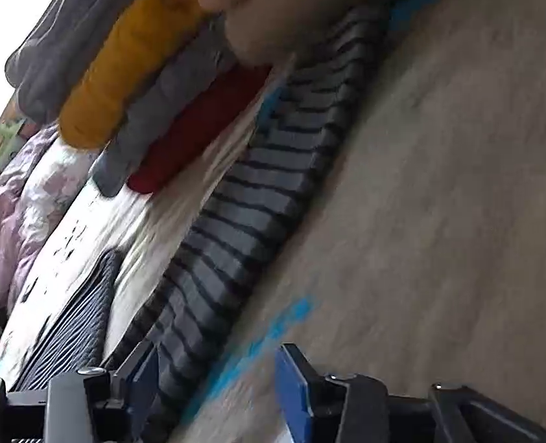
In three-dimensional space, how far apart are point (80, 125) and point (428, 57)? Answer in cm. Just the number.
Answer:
34.6
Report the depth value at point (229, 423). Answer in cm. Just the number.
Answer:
16.6
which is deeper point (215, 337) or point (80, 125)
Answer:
point (80, 125)
